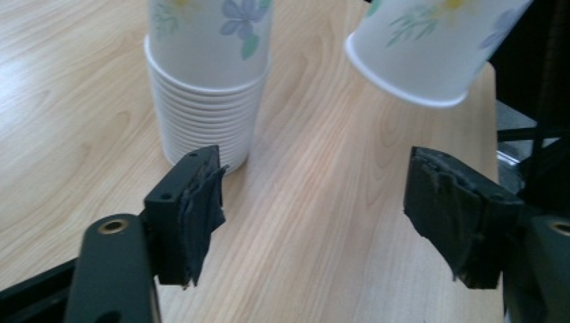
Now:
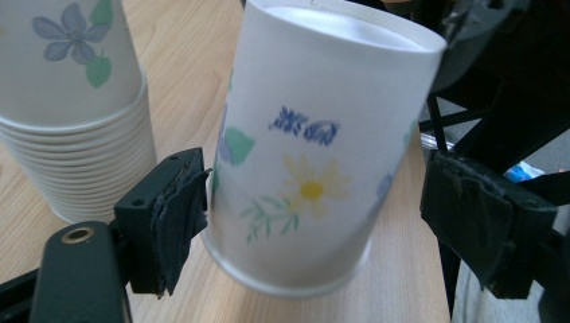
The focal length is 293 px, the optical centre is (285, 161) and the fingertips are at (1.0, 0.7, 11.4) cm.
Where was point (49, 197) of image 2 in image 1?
[171, 144]
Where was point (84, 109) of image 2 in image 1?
[229, 76]
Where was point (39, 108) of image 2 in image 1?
[199, 70]
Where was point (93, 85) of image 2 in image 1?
[242, 57]
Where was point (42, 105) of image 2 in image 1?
[202, 68]
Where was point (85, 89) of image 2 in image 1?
[235, 60]
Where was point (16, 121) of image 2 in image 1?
[175, 78]
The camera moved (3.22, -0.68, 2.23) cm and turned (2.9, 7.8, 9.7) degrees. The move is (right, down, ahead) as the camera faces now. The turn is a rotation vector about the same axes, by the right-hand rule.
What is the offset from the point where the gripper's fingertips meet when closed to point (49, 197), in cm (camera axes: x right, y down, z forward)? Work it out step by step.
In image 1: (171, 144)
Lens distortion: small
Without the rotation = (171, 144) rotated by (-2.9, -7.8, -9.7) degrees = (122, 182)
Disparity in x = 122 - 49 = 73 px
Pixels from centre = 122 - 285 = -163 px
Depth = (focal length * move right - pixels from centre * move ahead) / disparity = (293 * 3.22 - (-163) * 2.23) / 73 = (943.46 - (-363.49)) / 73 = 1306.95 / 73 = 17.9 cm
Right of the camera ≈ -14.6 cm
Down from the camera ≈ 2.2 cm
From the fingertips = (right, down, depth) - fingertips = (-14.6, 2.2, 17.9) - (1.0, 0.7, 11.4) = (-15.6, 1.5, 6.5) cm
Between the fingers? no
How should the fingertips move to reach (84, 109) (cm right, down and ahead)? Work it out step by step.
In image 1: (229, 76)
Lens distortion: small
Without the rotation = (229, 76) rotated by (-2.9, -7.8, -9.7) degrees = (175, 103)
Disparity in x = 175 - 84 = 91 px
Pixels from centre = 175 - 285 = -110 px
Depth = (focal length * move right - pixels from centre * move ahead) / disparity = (293 * 3.22 - (-110) * 2.23) / 91 = (943.46 - (-245.3)) / 91 = 1188.76 / 91 = 13.1 cm
Right of the camera = (x - centre x) * depth / focal length = (84 - 285) * 13.1 / 293 = -9.0 cm
Down from the camera = (y - centre y) * depth / focal length = (109 - 161) * 13.1 / 293 = -2.3 cm
From the fingertips = (right, down, depth) - fingertips = (-9.0, -2.3, 13.1) - (1.0, 0.7, 11.4) = (-10.0, -3.0, 1.7) cm
Between the fingers? no
